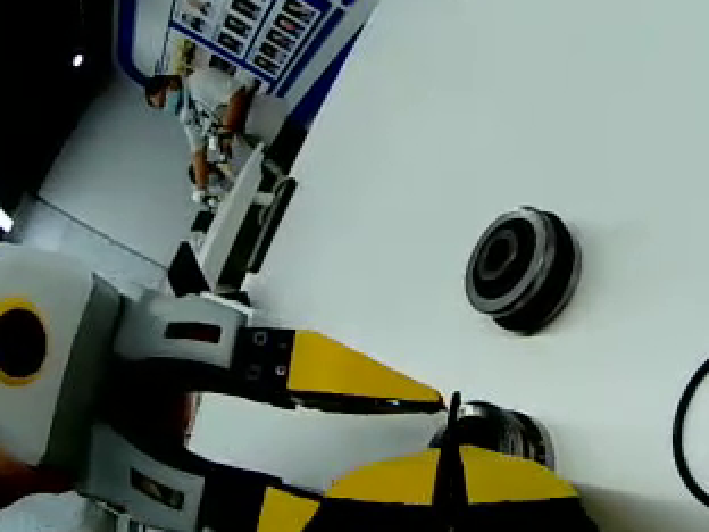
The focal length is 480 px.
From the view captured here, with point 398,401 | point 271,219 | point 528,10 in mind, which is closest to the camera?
point 398,401

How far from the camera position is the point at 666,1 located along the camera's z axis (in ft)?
0.50

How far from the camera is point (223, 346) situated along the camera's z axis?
0.516ft

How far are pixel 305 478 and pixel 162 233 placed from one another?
178.93 inches

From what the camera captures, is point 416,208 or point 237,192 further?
point 237,192

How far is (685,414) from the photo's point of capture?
0.10 metres

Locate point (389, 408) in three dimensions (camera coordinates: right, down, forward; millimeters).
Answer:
(9, 43, 141)

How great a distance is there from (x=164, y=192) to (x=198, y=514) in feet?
15.43

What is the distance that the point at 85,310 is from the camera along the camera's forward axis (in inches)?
5.98

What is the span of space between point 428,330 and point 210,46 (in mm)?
3833

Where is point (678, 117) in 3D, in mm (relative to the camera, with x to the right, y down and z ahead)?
(108, -50, 130)

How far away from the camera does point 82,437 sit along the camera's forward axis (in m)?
0.15

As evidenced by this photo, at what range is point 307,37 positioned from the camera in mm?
3004

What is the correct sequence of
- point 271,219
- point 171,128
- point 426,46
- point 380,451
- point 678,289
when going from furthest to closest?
point 171,128, point 271,219, point 426,46, point 380,451, point 678,289

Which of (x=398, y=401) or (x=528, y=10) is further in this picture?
(x=528, y=10)

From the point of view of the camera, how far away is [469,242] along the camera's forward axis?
22.3cm

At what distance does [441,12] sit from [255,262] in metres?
0.43

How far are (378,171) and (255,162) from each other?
1.89 metres

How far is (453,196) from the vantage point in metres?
0.26

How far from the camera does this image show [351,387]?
13.8 cm

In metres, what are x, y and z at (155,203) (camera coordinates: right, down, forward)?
(-1.955, -0.558, 4.384)

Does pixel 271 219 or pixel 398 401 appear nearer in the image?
pixel 398 401

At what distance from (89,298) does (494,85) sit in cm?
24.7
